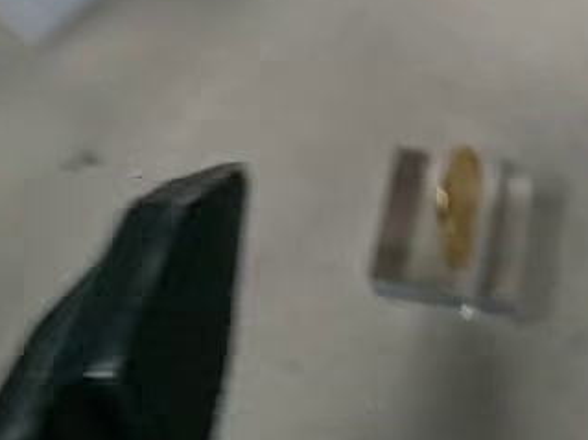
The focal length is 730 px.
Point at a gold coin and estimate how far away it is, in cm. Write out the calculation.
Location: (458, 194)
Edges: (449, 267), (465, 146)
Span in the image = √((465 − 449)² + (267 − 146)²) = 122 px
True span ≈ 2.5 cm
Depth = focal length × true span ÷ span in the image = 730 × 2.5 ÷ 122 = 15.0 cm
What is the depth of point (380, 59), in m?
0.185
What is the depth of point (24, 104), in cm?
19.2
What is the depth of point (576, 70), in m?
0.176
